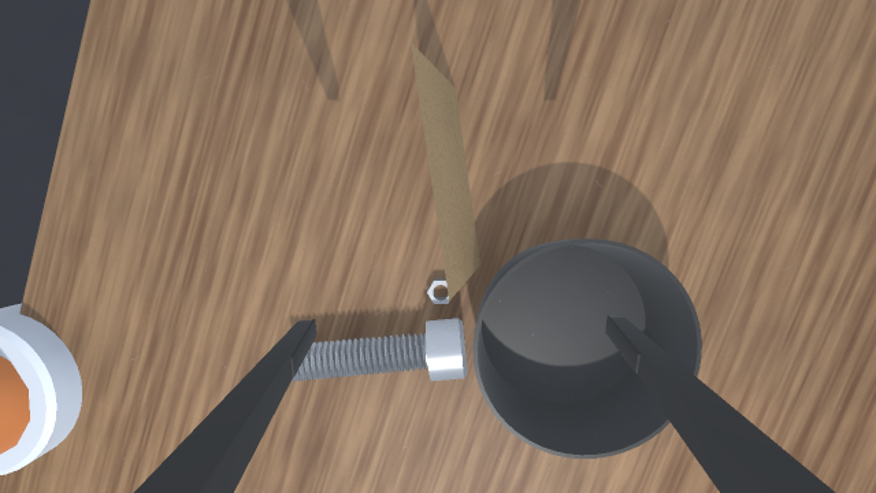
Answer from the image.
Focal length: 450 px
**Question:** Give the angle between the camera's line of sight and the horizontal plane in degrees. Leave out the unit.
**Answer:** 84

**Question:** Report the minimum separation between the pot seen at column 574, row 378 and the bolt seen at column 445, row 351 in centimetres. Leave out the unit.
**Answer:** 0.5

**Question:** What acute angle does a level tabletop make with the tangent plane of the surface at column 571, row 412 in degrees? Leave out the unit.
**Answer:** 82

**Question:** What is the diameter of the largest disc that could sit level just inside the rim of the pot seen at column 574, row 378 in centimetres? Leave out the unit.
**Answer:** 9.9

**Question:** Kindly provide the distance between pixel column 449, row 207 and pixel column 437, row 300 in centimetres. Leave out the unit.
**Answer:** 7.0

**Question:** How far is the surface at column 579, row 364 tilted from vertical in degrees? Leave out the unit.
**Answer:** 90

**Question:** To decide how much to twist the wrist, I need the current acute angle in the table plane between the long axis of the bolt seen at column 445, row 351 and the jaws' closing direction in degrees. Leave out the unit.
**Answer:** 5

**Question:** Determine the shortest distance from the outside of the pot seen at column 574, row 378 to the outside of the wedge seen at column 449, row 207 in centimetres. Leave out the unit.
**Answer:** 1.0

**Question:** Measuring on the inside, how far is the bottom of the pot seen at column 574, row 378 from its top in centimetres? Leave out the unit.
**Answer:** 4.2

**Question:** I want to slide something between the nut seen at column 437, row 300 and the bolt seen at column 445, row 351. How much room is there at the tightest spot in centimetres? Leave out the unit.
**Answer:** 0.8

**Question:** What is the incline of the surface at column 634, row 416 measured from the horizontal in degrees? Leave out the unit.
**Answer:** 84

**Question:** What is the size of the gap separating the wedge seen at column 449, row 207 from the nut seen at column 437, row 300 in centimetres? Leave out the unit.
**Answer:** 0.5

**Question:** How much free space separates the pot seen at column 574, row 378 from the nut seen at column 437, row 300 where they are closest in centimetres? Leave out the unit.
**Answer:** 1.5

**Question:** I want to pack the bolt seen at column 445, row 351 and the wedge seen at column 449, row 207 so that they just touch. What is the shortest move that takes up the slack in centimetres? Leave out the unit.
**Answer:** 2.4

